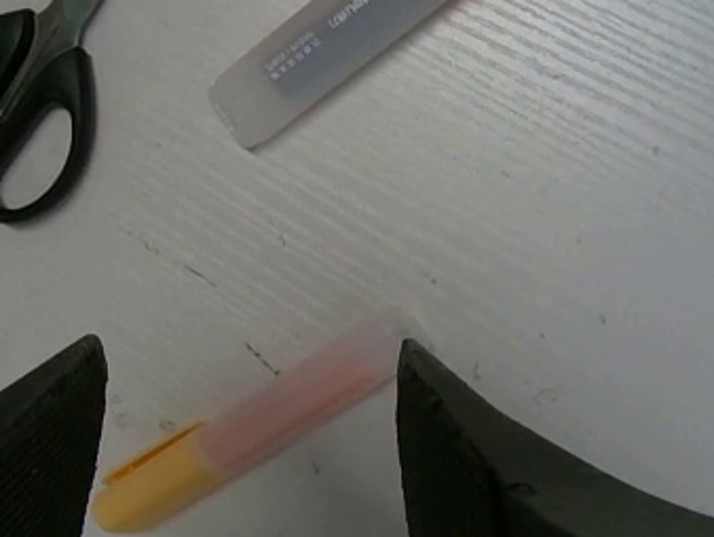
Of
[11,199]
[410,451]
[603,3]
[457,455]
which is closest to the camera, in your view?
[457,455]

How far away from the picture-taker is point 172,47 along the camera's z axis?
0.253 meters

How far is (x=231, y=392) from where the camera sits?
0.263 m

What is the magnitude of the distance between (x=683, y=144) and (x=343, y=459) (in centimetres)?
13.6

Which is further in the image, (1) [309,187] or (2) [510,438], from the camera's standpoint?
(1) [309,187]

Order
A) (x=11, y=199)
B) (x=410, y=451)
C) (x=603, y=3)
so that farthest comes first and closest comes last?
(x=11, y=199) > (x=603, y=3) > (x=410, y=451)

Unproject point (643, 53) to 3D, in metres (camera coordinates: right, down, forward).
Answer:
(0.079, -0.060, 0.236)

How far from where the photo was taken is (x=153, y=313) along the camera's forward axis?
0.264 metres

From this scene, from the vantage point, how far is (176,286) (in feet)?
0.859

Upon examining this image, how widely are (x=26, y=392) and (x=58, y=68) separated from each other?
170 millimetres

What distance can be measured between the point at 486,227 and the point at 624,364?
0.056 m

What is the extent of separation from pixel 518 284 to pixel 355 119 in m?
0.068

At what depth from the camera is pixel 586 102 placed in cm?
23.9

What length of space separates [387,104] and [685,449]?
0.432ft

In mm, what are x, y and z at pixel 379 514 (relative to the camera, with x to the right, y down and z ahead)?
(6, 77, 261)

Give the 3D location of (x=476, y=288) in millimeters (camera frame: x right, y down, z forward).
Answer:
(35, 6, 249)

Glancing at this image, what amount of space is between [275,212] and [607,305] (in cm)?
10.1

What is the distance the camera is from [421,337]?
253mm

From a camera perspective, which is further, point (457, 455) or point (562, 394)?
point (562, 394)

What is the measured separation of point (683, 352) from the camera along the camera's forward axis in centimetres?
24.3

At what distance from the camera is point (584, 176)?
242mm

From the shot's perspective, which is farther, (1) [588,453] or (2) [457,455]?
(1) [588,453]

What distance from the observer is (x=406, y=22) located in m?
0.234
